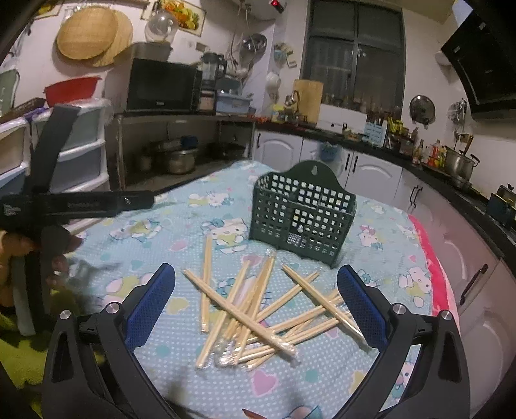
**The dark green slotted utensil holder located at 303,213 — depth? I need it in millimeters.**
About 340 mm.

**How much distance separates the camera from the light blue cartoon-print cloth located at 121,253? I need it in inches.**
About 11.1 in.

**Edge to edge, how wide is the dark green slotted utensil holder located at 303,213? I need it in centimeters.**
About 17.4 cm.

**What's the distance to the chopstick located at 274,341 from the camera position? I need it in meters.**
About 0.180 m.

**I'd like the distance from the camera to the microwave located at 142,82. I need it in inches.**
About 24.6 in.

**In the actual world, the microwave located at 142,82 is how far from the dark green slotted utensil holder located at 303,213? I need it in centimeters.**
About 86.5 cm.

